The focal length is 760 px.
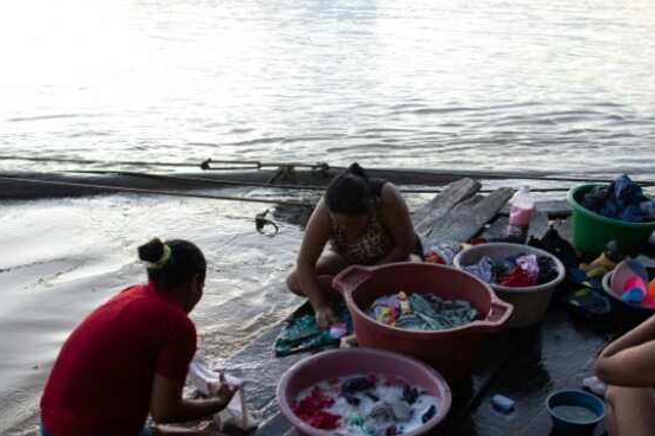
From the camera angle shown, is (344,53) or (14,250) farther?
(344,53)

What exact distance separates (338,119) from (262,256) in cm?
682

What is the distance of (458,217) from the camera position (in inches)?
255

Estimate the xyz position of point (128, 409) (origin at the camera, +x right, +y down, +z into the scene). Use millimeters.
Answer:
(-812, 785, 3102)

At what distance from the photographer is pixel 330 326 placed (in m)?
4.55

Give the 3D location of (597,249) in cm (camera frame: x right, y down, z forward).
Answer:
(193, 22, 536)

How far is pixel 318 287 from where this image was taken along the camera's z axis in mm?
4714

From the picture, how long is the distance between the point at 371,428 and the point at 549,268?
189cm

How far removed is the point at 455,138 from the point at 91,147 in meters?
5.77

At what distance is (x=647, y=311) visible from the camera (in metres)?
4.22

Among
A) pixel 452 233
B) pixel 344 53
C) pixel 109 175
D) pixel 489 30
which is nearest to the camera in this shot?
pixel 452 233

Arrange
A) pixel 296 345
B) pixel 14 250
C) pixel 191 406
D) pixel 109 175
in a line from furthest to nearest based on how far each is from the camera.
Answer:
pixel 109 175, pixel 14 250, pixel 296 345, pixel 191 406

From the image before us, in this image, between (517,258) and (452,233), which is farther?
(452,233)

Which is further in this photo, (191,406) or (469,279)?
(469,279)

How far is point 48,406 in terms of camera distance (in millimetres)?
3124

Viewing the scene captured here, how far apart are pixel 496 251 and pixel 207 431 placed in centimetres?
226

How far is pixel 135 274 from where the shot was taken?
22.9 ft

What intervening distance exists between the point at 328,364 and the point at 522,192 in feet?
10.2

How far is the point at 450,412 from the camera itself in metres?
3.60

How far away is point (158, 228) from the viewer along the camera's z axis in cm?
837

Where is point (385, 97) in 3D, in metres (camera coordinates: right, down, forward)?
(1.17, -2.39, 15.47)

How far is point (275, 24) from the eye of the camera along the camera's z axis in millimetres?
25720

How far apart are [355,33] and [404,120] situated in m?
10.7
